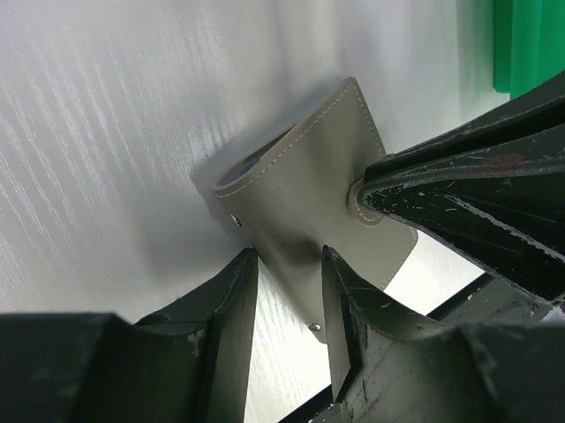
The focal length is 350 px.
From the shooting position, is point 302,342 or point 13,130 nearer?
point 13,130

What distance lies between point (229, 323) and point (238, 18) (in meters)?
0.10

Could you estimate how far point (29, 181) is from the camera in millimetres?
102

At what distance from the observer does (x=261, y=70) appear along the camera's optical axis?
0.13 meters

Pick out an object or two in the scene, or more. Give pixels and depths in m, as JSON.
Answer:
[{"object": "card holder", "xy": [300, 185], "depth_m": 0.141}]

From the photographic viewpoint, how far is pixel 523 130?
0.370 feet

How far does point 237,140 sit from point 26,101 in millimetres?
67

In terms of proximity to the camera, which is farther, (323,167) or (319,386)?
(319,386)

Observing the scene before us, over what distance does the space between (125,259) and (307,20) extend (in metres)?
0.12

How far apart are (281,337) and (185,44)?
0.460 ft

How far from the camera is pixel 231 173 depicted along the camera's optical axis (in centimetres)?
13.6

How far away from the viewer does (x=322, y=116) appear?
0.458 ft

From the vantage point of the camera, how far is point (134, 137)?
114 mm

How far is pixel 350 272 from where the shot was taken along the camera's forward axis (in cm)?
11.0

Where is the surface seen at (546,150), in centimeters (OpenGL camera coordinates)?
(7.3, 1.7, -9.6)

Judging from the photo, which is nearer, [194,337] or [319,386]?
[194,337]

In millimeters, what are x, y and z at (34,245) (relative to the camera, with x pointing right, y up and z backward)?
(-79, -10, -107)

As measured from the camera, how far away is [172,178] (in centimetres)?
12.5
